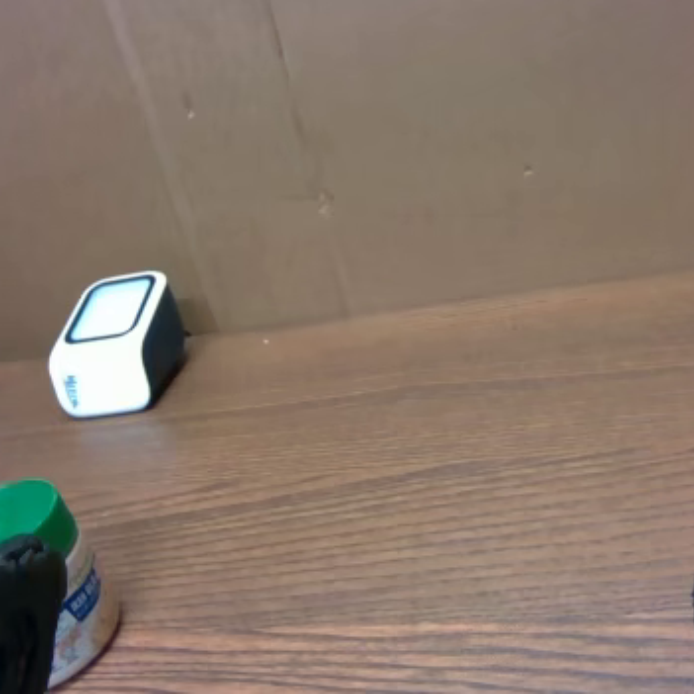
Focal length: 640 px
Tell me how wide the white barcode scanner is.
A: 12 cm
B: 8 cm
Answer:
A: 12 cm
I need to know which of the white barcode scanner and the jar is farther from the camera.
A: the white barcode scanner
B: the jar
Answer:
A: the white barcode scanner
